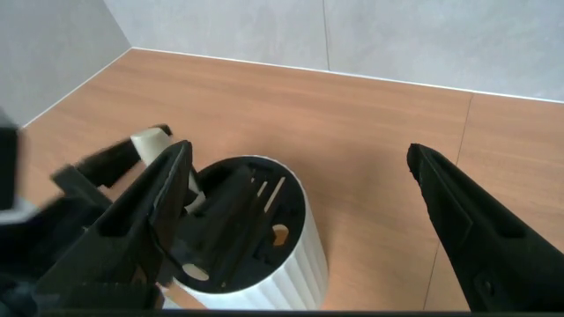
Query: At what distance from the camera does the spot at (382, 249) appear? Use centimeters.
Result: 42 centimeters, roughly.
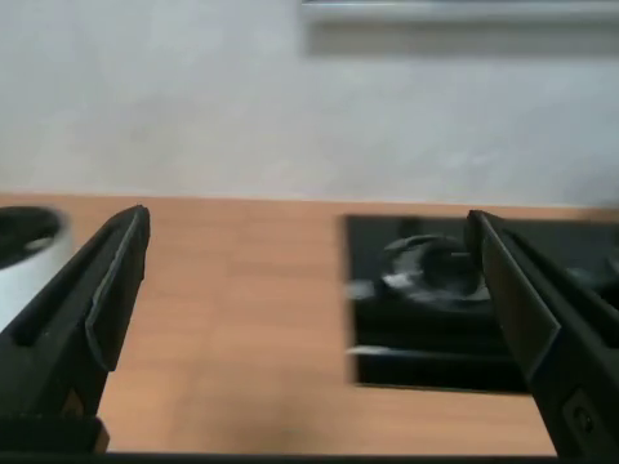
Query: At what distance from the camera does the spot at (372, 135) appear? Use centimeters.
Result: 76 centimeters, roughly.
